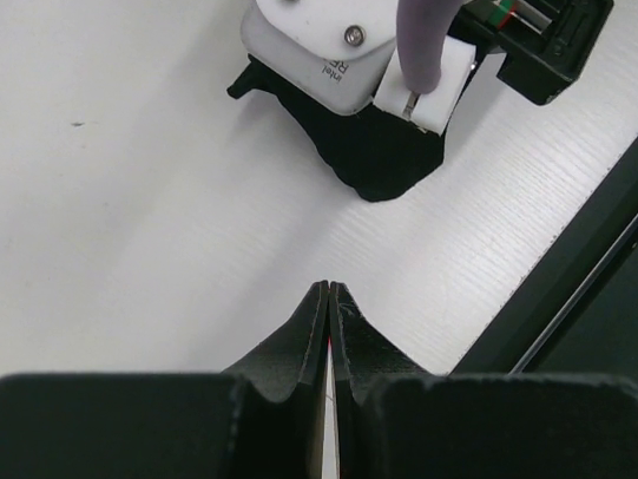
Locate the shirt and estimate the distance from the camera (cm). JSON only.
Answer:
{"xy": [380, 159], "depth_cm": 25.6}

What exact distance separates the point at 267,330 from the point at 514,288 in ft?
0.492

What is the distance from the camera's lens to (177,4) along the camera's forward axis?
0.878ft

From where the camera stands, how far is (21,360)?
294 mm

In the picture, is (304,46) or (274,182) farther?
(274,182)

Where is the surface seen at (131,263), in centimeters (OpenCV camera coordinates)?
(-11.4, 1.5, 28.4)

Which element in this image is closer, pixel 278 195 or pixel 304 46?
pixel 304 46

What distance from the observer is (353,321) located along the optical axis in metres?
0.108

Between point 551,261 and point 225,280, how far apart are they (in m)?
0.194

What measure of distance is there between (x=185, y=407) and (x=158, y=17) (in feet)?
0.943

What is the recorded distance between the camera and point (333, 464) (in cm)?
5.7

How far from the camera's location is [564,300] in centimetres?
27.1

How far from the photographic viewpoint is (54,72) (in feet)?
0.906

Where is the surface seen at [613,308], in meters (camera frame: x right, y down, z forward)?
(0.174, 0.041, 0.266)

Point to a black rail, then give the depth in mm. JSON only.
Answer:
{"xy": [613, 256], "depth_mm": 266}

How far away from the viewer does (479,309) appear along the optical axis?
0.892 feet

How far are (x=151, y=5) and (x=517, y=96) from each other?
21.7 centimetres

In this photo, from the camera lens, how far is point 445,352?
0.275 meters
